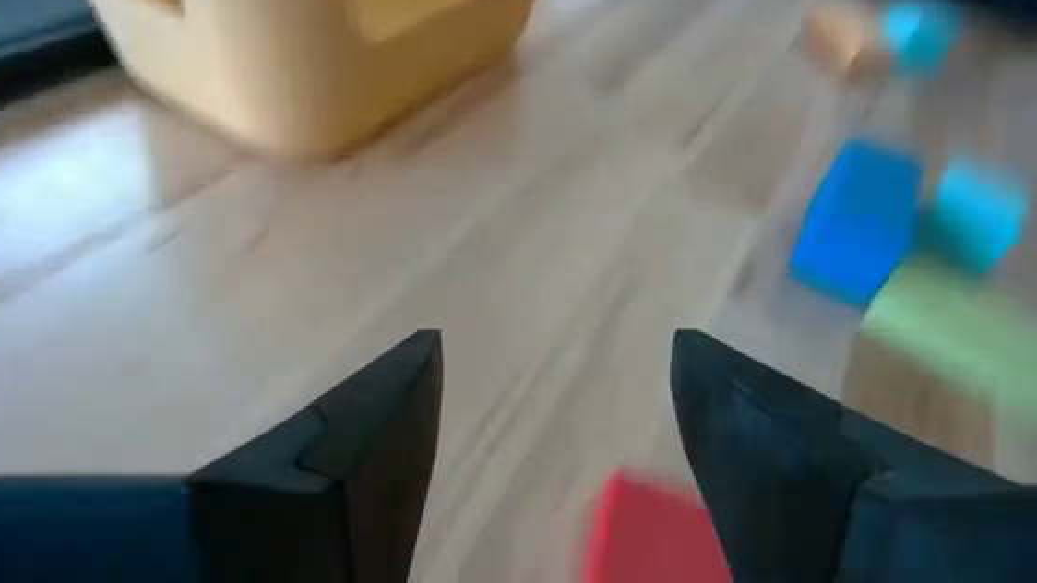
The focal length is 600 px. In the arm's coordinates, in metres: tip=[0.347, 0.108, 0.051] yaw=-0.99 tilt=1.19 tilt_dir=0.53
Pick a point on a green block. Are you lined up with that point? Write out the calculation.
Green block: pixel (1015, 360)
Spot straight below the gripper: (518, 511)
Error right in the image ≈ 0.160 m
Error up in the image ≈ 0.051 m
Image right, in the arm's axes = (cos(yaw), sin(yaw)) = (cos(-0.99), sin(-0.99)) = (0.549, -0.836)
Image up, in the arm's axes = (-sin(yaw), cos(yaw)) = (0.836, 0.549)
Move = error right × image right + error up × image up = 0.160 × (0.549, -0.836) + 0.051 × (0.836, 0.549) = (0.130, -0.106) m
Target = tip + move = (0.347, 0.108) + (0.130, -0.106) = (0.477, 0.002) m
Distance to move = √(0.130² + (-0.106)²) = 0.168 m
Lined up (within 0.02 m)? 0.168 ≥ 0.02, so no
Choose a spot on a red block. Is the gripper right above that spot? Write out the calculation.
Red block: pixel (655, 539)
Spot straight below the gripper: (518, 511)
Error right in the image ≈ 0.033 m
Error up in the image ≈ -0.008 m
Image right, in the arm's axes = (cos(yaw), sin(yaw)) = (cos(-0.99), sin(-0.99)) = (0.549, -0.836)
Image up, in the arm's axes = (-sin(yaw), cos(yaw)) = (0.836, 0.549)
Move = error right × image right + error up × image up = 0.033 × (0.549, -0.836) + (-0.008) × (0.836, 0.549) = (0.011, -0.032) m
Target = tip + move = (0.347, 0.108) + (0.011, -0.032) = (0.358, 0.076) m
Distance to move = √(0.011² + (-0.032)²) = 0.034 m
Lined up (within 0.02 m)? 0.034 ≥ 0.02, so no
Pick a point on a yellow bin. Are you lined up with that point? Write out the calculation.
Yellow bin: pixel (294, 23)
Spot straight below the gripper: (518, 511)
Error right in the image ≈ -0.078 m
Error up in the image ≈ 0.115 m
Image right, in the arm's axes = (cos(yaw), sin(yaw)) = (cos(-0.99), sin(-0.99)) = (0.549, -0.836)
Image up, in the arm's axes = (-sin(yaw), cos(yaw)) = (0.836, 0.549)
Move = error right × image right + error up × image up = -0.078 × (0.549, -0.836) + 0.115 × (0.836, 0.549) = (0.053, 0.128) m
Target = tip + move = (0.347, 0.108) + (0.053, 0.128) = (0.400, 0.236) m
Distance to move = √(0.053² + 0.128²) = 0.139 m
Lined up (within 0.02 m)? 0.139 ≥ 0.02, so no
